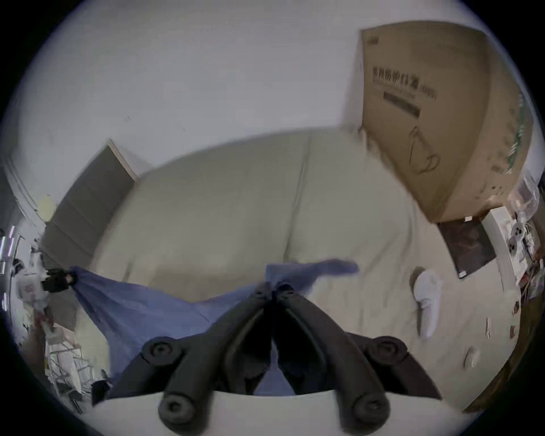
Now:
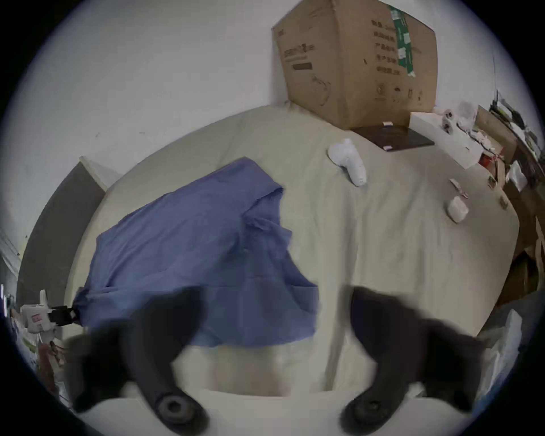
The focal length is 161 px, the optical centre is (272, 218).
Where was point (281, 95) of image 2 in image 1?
[354, 117]
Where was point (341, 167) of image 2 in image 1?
[418, 305]
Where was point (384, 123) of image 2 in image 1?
[465, 219]
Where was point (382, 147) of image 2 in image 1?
[458, 272]
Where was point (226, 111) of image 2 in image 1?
[287, 124]
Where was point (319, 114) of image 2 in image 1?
[406, 178]
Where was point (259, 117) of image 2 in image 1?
[332, 151]
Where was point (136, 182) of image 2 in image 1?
[168, 199]
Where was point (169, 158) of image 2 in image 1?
[211, 180]
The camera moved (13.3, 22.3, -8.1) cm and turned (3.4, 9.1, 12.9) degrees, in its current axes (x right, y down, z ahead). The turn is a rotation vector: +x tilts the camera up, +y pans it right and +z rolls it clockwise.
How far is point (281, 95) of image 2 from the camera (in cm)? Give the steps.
Match in image 1: (354, 117)
Lens distortion: too large to triangulate
Depth ~ 78.4 cm
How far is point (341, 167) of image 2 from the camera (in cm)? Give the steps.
Match in image 1: (418, 305)
Lens distortion: too large to triangulate
Depth ~ 31.0 cm
